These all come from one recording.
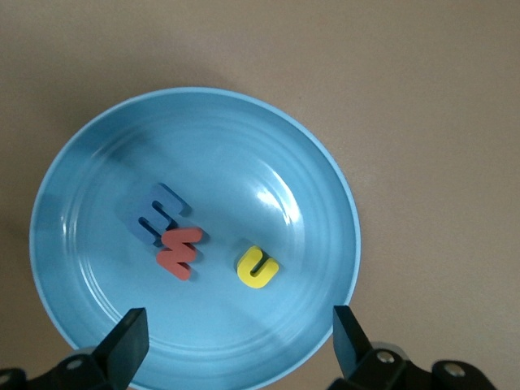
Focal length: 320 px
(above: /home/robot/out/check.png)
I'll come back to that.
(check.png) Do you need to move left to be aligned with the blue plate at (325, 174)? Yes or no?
No
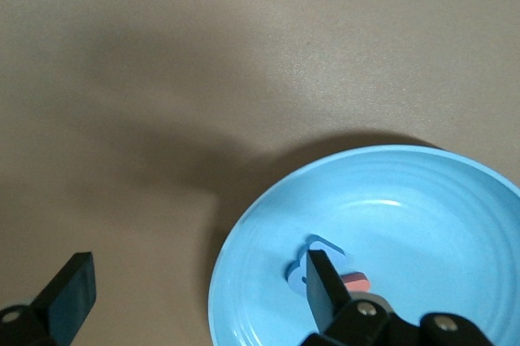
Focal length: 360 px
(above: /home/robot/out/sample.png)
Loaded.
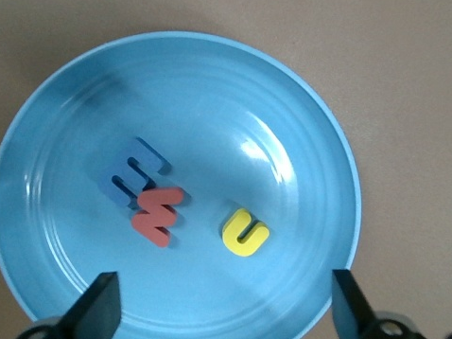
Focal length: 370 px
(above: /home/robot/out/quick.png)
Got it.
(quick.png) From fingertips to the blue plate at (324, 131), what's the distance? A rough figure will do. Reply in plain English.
0.09 metres.
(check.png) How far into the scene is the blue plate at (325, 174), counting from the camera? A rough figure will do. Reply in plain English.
0.19 metres or so.
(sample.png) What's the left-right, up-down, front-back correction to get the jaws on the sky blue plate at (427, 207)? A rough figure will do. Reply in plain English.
0.13 metres right, 0.01 metres up and 0.04 metres forward from the fingertips.
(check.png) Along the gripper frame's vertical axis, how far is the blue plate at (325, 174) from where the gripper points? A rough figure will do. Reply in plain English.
Looks like 0.07 metres up.
